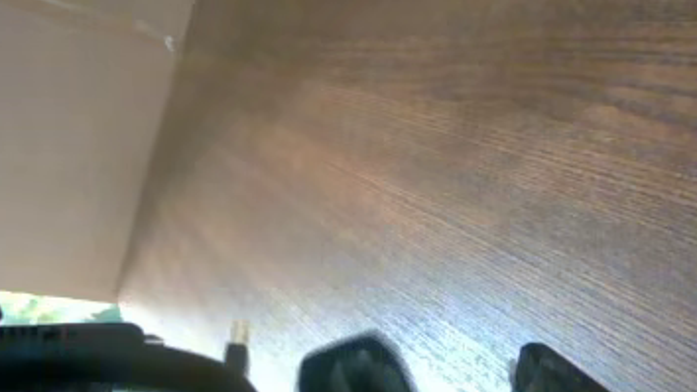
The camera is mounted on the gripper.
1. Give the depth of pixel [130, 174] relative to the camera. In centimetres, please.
92.7 centimetres.
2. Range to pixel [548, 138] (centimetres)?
28.8 centimetres.
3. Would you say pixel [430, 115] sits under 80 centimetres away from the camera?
Yep.
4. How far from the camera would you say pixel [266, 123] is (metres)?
0.577 metres.
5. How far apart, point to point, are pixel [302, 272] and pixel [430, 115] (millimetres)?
161 millimetres.
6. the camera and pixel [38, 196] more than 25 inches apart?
Yep.
